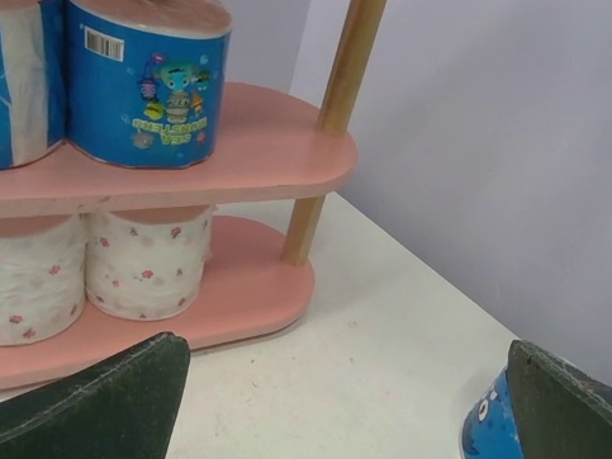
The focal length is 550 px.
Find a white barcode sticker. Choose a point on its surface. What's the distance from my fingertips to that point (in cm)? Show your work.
Where the fingertips would meet: at (344, 348), depth ≈ 14.9 cm
White barcode sticker: at (107, 45), depth ≈ 33.4 cm
Forward = object depth − fingertip depth = 33.4 − 14.9 = 18.5 cm
Right of the fingertips ≈ -15.2 cm
Down from the fingertips ≈ -16.5 cm
Total distance = √(forward² + right² + down²) = √(18.5² + (-15.2)² + (-16.5)²) = 29.1 cm
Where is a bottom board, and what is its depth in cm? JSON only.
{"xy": [256, 292], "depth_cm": 57.7}
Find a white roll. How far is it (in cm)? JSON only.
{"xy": [5, 278], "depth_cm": 39.8}
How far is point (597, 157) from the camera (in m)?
0.625
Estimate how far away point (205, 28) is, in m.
0.352
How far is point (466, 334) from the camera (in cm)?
67.9
